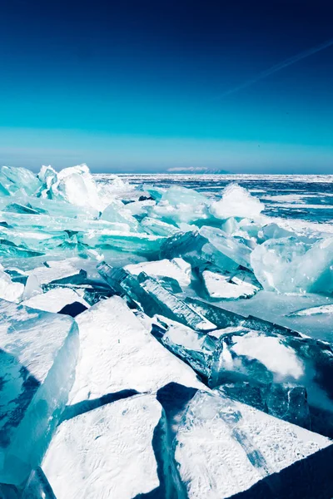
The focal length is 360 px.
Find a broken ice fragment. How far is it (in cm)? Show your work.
Pixel: (122, 354)
Endpoints: (81, 338), (199, 386)
Apparent span = √((199 - 81)² + (386 - 338)²) = 127 px
Real span ≈ 60.0 cm
Depth = focal length × real span / apparent span = 360 × 60.0 / 127 = 170.1 cm
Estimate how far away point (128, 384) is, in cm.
160.3
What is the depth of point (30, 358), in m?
1.501
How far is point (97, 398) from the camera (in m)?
1.555
